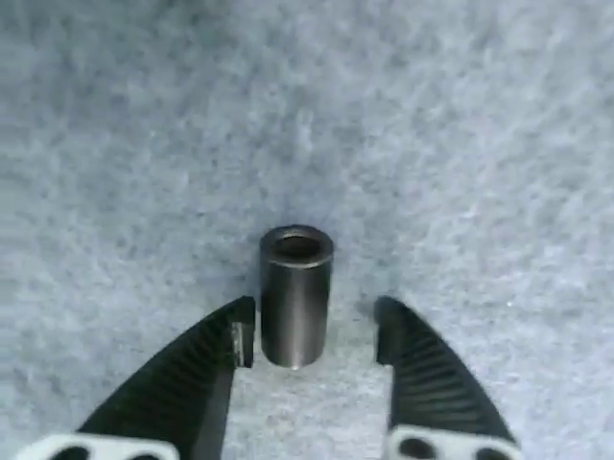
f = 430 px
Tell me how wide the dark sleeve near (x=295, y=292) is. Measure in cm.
1.7
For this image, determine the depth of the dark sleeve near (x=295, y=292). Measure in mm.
105
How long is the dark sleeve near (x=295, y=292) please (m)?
0.039
